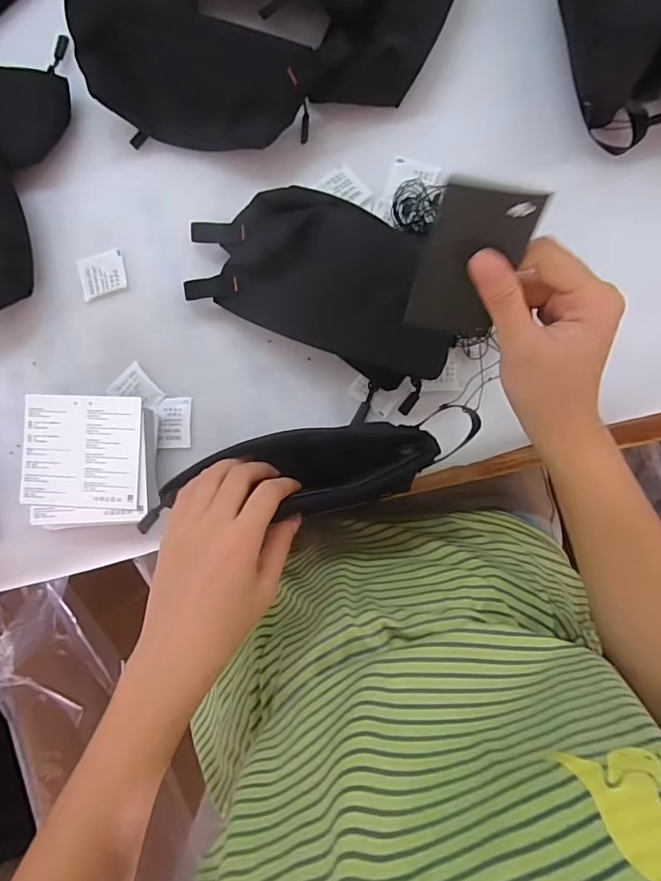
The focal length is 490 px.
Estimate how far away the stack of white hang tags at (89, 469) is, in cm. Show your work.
Edge pixels: (21, 461), (154, 461)
True span ≈ 11.1 cm
Span in pixels = 154 - 21 = 133 px
Distance = focal length × true span / span in pixels = 490 × 11.1 / 133 = 40.9 cm
